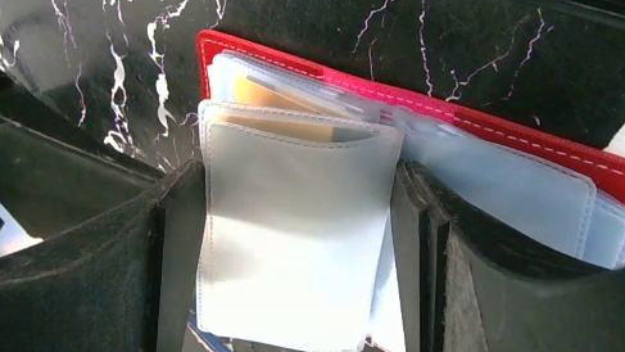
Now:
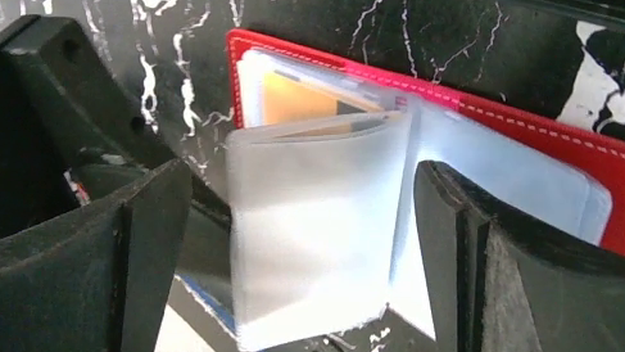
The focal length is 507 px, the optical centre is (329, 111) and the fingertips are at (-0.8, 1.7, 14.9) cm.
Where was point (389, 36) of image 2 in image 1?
[401, 41]
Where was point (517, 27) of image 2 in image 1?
[563, 40]
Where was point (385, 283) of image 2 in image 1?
[366, 315]
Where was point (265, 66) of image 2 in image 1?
[237, 71]
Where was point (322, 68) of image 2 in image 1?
[306, 78]
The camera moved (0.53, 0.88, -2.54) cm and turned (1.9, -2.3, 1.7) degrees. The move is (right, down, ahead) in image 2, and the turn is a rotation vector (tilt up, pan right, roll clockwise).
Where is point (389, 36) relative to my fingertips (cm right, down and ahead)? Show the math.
In image 1: (401, 41)
Lens distortion: small
Corrected for the turn = (401, 41) rotated by (-1.9, 2.3, -1.7) degrees = (420, 55)
Parallax in x = 420 − 389 = 31 px
Pixels from centre = 420 − 329 = 91 px
Depth = (focal length × move right − pixels from centre × move ahead) / parallax = (507 × 0.53 − 91 × (-2.54)) / 31 = (268.71 − (-231.14)) / 31 = 499.85 / 31 = 16.1 cm
Right of the camera = (x − centre x) × depth / focal length = (389 − 329) × 16.1 / 507 = 1.9 cm
Down from the camera = (y − centre y) × depth / focal length = (36 − 111) × 16.1 / 507 = -2.4 cm
From the fingertips = (right, down, depth) − fingertips = (1.9, -2.4, 16.1) − (-0.8, 1.7, 14.9) = (2.7, -4.1, 1.2) cm
Between the fingers? no
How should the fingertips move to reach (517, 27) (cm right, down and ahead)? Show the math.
In image 1: (563, 40)
Lens distortion: small
Corrected for the turn = (563, 40) rotated by (-1.9, 2.3, -1.7) degrees = (585, 49)
Parallax in x = 585 − 517 = 68 px
Pixels from centre = 585 − 329 = 256 px
Depth = (focal length × move right − pixels from centre × move ahead) / parallax = (507 × 0.53 − 256 × (-2.54)) / 68 = (268.71 − (-650.24)) / 68 = 918.95 / 68 = 13.5 cm
Right of the camera = (x − centre x) × depth / focal length = (517 − 329) × 13.5 / 507 = 5.0 cm
Down from the camera = (y − centre y) × depth / focal length = (27 − 111) × 13.5 / 507 = -2.2 cm
From the fingertips = (right, down, depth) − fingertips = (5.0, -2.2, 13.5) − (-0.8, 1.7, 14.9) = (5.8, -3.9, -1.4) cm
Between the fingers? no
